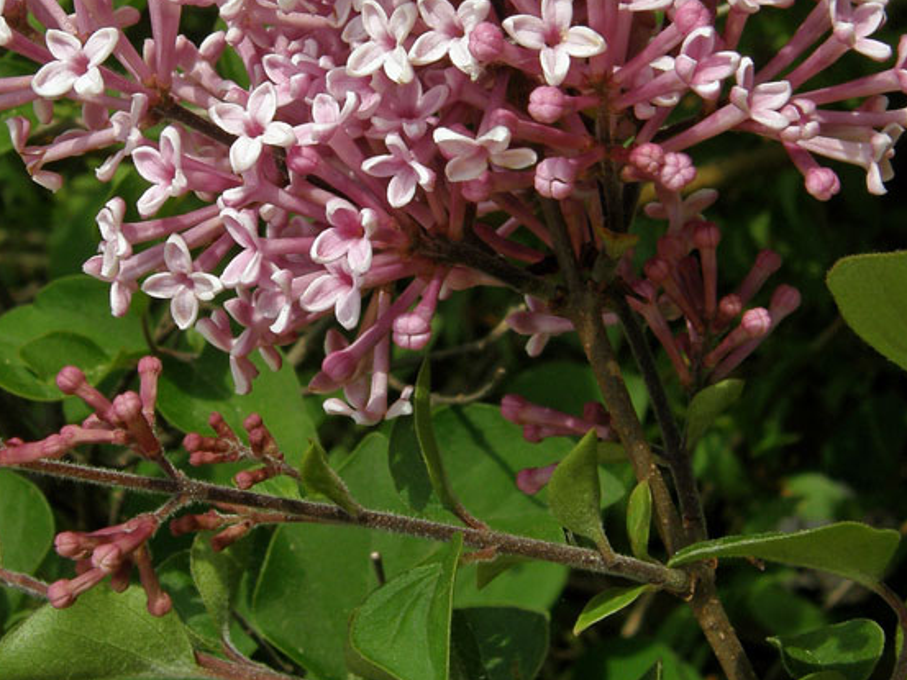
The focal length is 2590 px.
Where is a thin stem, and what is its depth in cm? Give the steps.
Position in the image: (374, 521)
Opposite edges: (7, 469), (686, 580)
Span in the image = √((686 - 7)² + (580 - 469)²) = 688 px
Real span ≈ 6.2 cm
Distance from the camera = focal length · real span / span in the image = 2590 · 6.2 / 688 = 23.3 cm
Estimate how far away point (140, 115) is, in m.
0.234
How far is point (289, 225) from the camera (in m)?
0.241
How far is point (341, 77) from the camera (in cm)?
22.6
